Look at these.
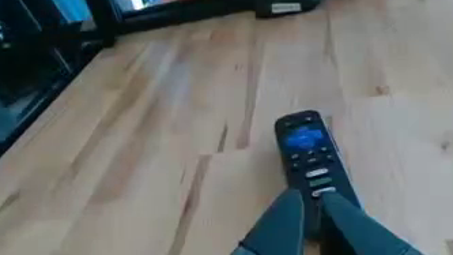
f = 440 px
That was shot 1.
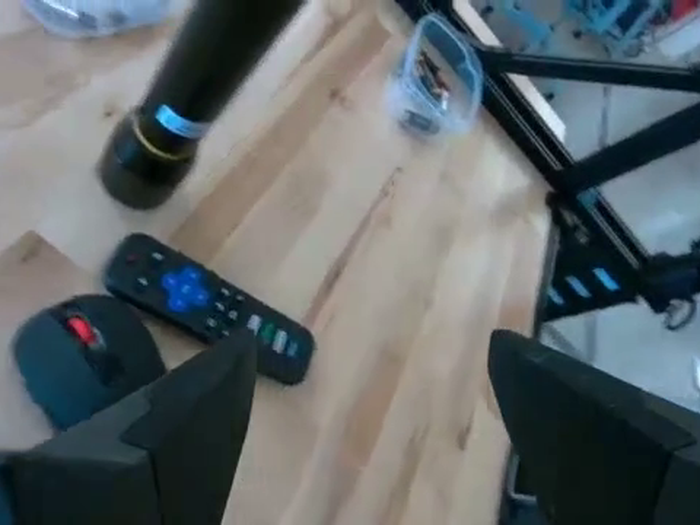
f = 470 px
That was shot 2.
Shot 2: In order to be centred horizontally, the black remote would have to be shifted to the right.
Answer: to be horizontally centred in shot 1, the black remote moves left.
